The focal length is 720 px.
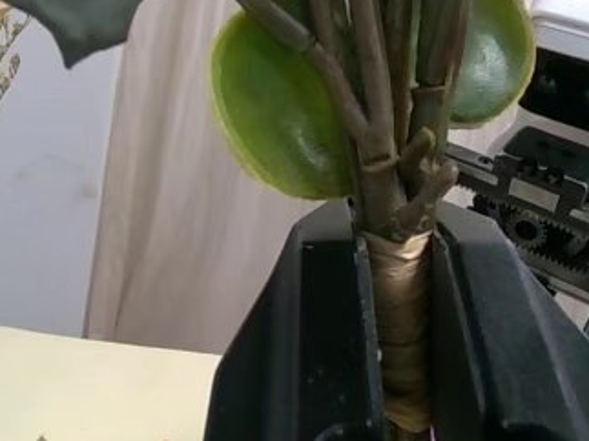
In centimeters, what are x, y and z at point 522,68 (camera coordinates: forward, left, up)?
(10.2, -3.3, 2.2)

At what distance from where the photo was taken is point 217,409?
0.067 m

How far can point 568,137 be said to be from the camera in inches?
10.34

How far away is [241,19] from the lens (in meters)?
0.090

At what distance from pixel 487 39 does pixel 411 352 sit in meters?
0.044

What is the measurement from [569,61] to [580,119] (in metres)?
0.026

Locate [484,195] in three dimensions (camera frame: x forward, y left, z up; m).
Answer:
(0.268, -0.071, 0.009)

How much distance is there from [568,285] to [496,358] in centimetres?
20.9

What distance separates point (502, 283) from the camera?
7.5cm

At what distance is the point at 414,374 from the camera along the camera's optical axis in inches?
3.35

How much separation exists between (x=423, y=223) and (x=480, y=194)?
19.3cm

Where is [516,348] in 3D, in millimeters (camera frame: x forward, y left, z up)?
(67, -21, -12)

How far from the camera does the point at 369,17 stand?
0.252 feet

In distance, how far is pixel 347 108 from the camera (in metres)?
0.081

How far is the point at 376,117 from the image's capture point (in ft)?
0.263

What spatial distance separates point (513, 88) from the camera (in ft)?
0.324

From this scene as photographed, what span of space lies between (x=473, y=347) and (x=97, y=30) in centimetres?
5.2

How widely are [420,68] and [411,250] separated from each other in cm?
2.1
